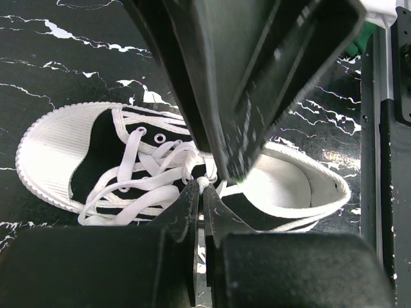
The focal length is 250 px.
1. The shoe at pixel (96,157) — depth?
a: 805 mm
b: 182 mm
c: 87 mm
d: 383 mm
b
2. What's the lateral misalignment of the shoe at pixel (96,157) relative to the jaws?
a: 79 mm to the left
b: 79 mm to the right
a
